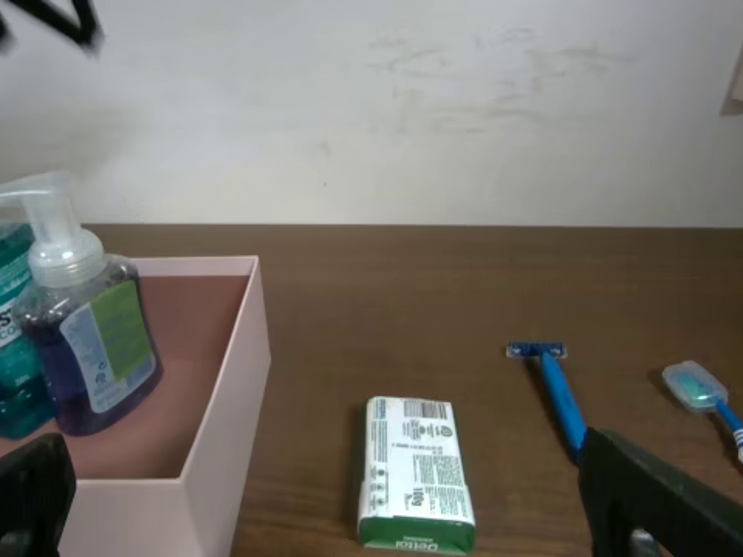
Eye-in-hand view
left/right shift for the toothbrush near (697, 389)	right: 251 mm
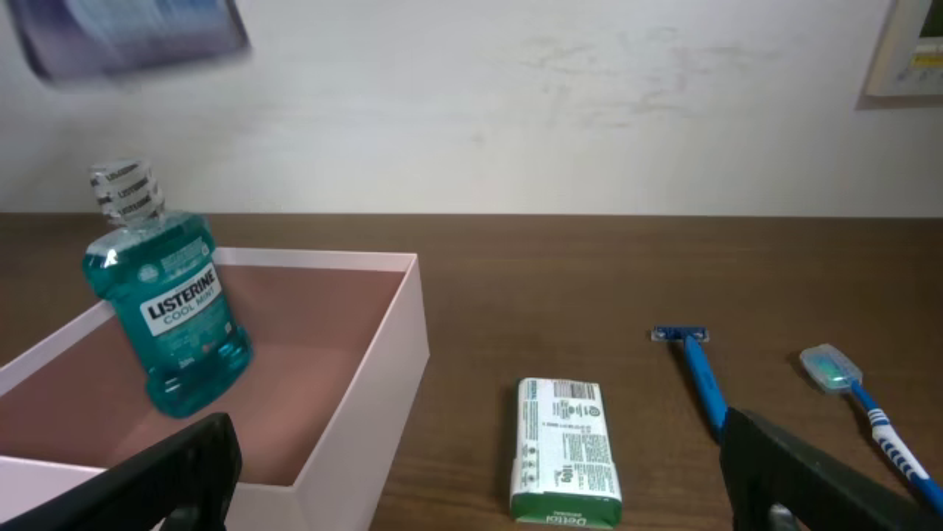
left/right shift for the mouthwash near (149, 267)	left: 192 mm
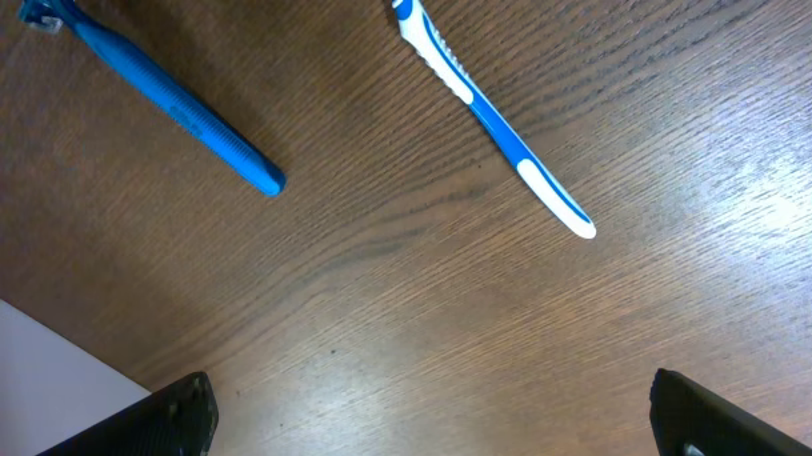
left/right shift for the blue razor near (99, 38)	left: 121 mm
